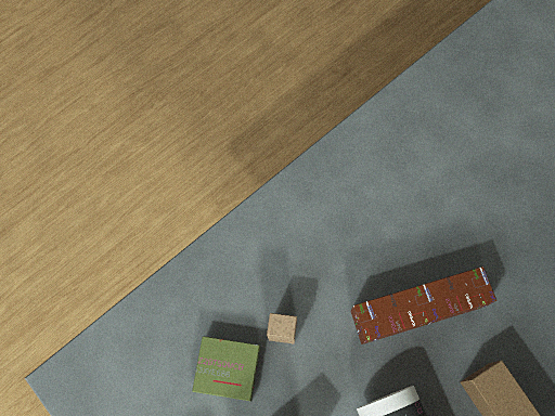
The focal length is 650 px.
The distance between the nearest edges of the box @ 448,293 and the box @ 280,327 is 0.064m.
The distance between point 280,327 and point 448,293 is 0.188m.
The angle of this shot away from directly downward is 17°.
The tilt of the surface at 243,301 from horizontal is 0°.
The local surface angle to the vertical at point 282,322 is 90°.
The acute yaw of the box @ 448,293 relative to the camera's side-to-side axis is 16°.
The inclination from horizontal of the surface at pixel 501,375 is 0°.
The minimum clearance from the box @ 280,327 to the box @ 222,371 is 0.012m.
